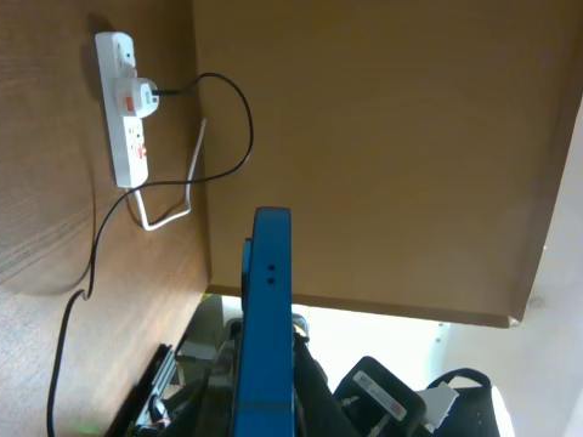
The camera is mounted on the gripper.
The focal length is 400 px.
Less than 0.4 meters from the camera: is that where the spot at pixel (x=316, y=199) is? no
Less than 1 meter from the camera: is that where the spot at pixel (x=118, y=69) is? yes
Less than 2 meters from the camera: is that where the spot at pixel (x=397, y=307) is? yes
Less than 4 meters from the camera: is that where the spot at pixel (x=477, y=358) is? yes
